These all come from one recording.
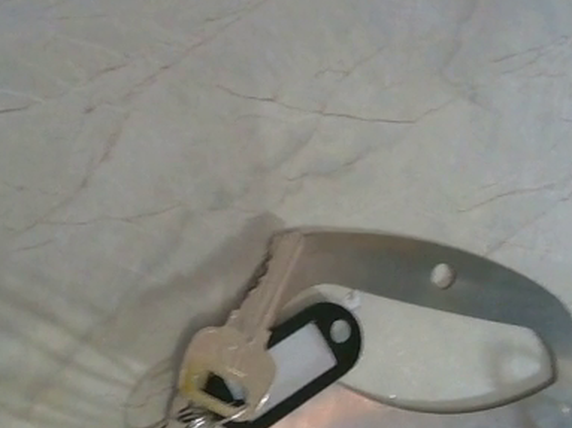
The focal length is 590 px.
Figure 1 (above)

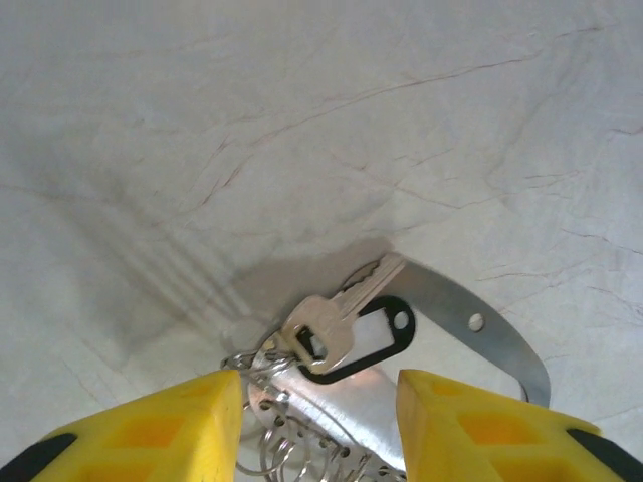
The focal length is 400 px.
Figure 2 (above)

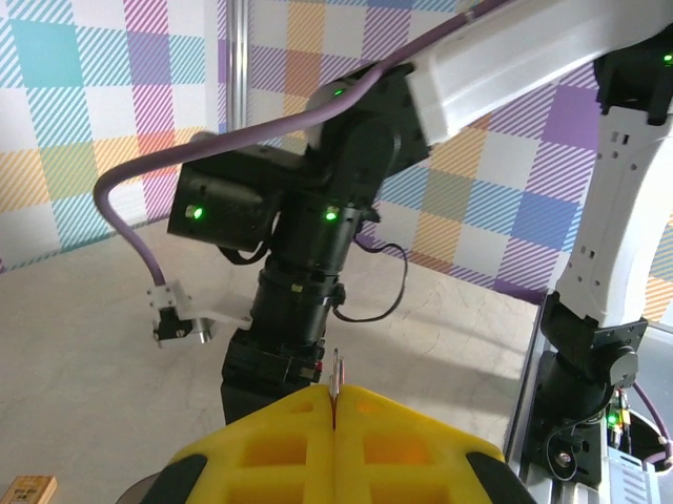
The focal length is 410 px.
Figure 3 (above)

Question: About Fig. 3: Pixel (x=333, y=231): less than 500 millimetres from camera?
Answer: Yep.

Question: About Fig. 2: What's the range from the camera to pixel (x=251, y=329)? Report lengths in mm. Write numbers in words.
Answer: One hundred thirty-four millimetres.

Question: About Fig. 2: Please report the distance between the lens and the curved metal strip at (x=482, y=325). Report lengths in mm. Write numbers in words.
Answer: One hundred sixty-seven millimetres.

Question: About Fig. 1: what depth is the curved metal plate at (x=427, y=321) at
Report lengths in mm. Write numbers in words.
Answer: One hundred eighty-three millimetres.

